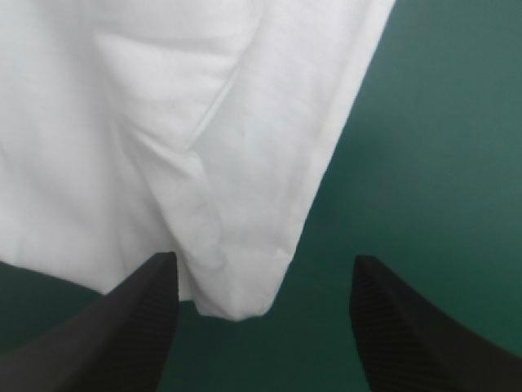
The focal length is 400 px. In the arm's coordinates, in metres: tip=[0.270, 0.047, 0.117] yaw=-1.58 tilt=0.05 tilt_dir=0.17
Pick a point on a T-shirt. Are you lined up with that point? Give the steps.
T-shirt: at (237, 278)
Spot straight below the gripper: (264, 233)
Gap right in the picture ≈ -0.010 m
Gap up in the picture ≈ -0.017 m
Picture right, in the arm's axes = (cos(yaw), sin(yaw)) = (cos(-1.58), sin(-1.58)) = (-0.009, -1.000)
Picture up, in the arm's axes = (-sin(yaw), cos(yaw)) = (1.000, -0.009)
Move = gap right · picture right + gap up · picture up = -0.010 · (-0.009, -1.000) + (-0.017) · (1.000, -0.009) = (-0.017, 0.010) m
Target = tip + move = (0.270, 0.047) + (-0.017, 0.010) = (0.253, 0.057) m
Distance to move = √((-0.017)² + 0.010²) = 0.01972 m
Lined up (within 0.02 m)? 0.01972 < 0.02, so yes
